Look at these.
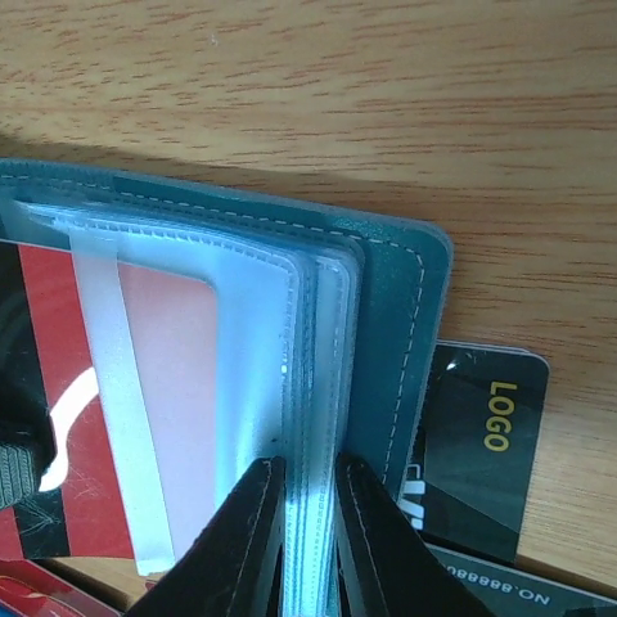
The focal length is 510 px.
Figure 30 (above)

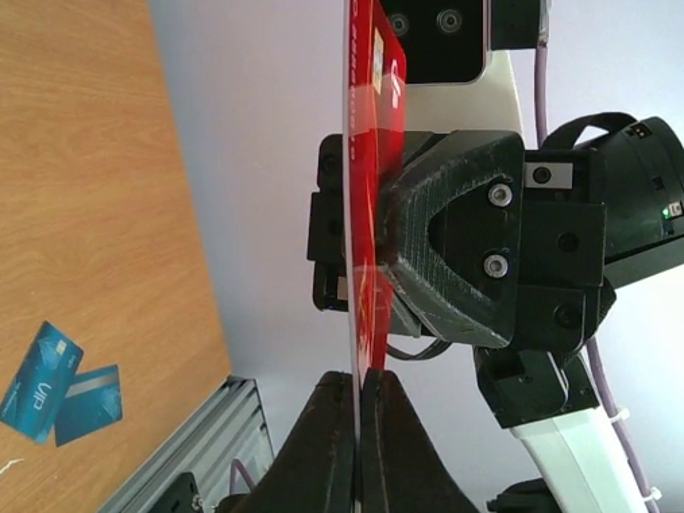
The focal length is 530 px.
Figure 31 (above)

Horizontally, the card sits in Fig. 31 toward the left.
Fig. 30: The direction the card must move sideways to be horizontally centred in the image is left.
